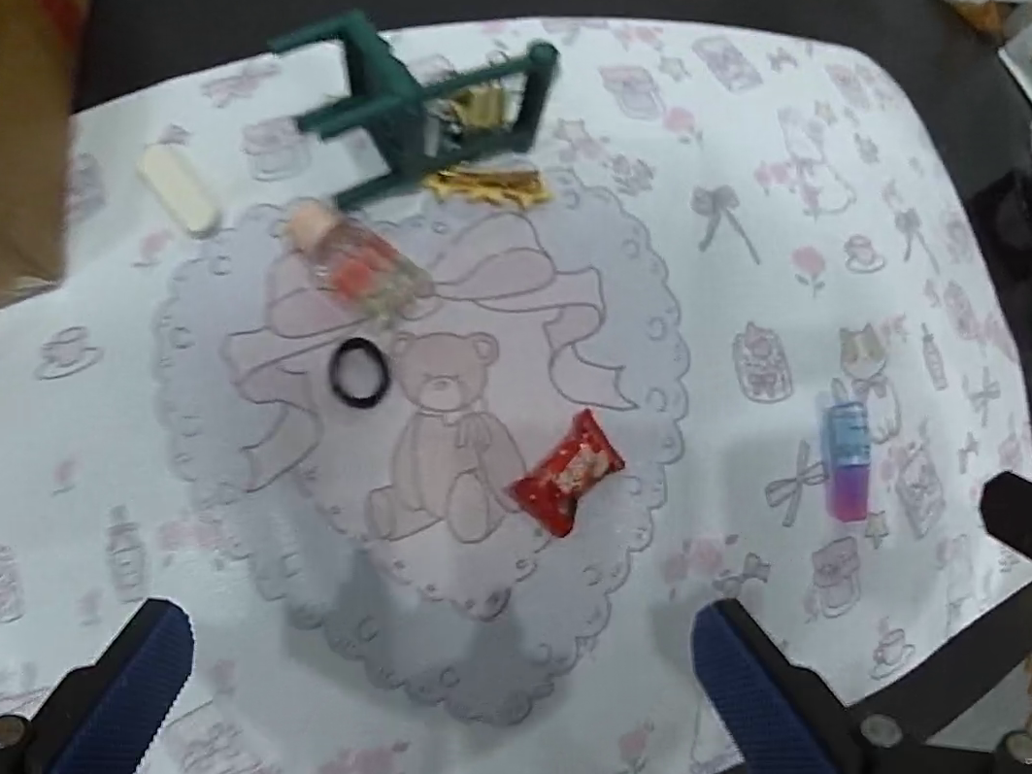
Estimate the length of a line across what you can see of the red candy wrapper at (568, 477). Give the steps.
Physical span ≈ 4.4 cm
Opposite edges: (532, 518), (606, 437)
Apparent span = √((606 − 532)² + (518 − 437)²) = 110 px
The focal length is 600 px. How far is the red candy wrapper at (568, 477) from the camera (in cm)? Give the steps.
Depth = focal length × physical span ÷ apparent span = 600 × 4.4 ÷ 110 = 24.0 cm
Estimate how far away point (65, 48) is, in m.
0.233
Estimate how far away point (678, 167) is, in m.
0.266
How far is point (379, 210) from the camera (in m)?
0.252
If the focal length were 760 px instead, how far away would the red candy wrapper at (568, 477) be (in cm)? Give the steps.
Depth = focal length × physical span ÷ apparent span = 760 × 4.4 ÷ 110 = 30.4 cm
